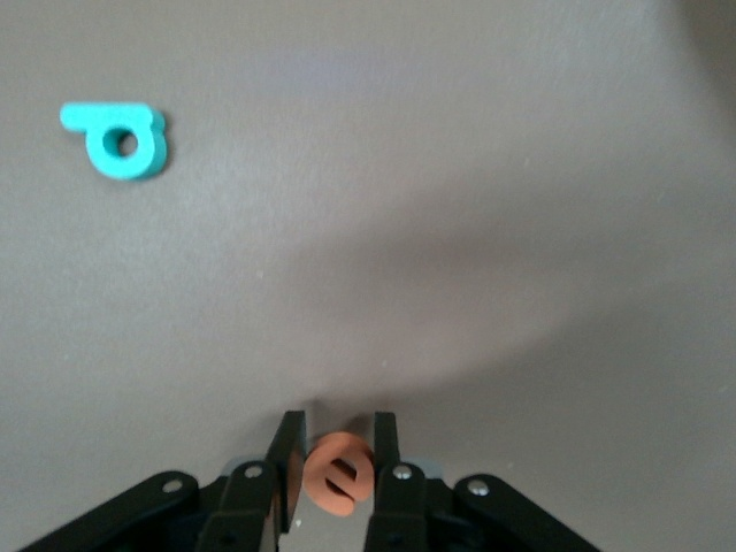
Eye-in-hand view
(1) Say the depth of the spot at pixel <492, 112>. (in mm) Format: JSON
Solution: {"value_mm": 154}
(2) what is distance of the spot at pixel <405, 511> to the camera
(in mm) Format: JSON
Solution: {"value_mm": 100}
(3) For the log: distance between the spot at pixel <223, 375> and the spot at pixel <405, 511> in mm? Format: JSON
Solution: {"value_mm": 93}
(4) What is the direct line distance between the spot at pixel <623, 301> and the spot at pixel <153, 480> in mm? Format: JSON
Solution: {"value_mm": 160}
(5) how far away is the spot at pixel <623, 301> from the camera in this shot
(in mm) Format: JSON
Solution: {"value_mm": 160}
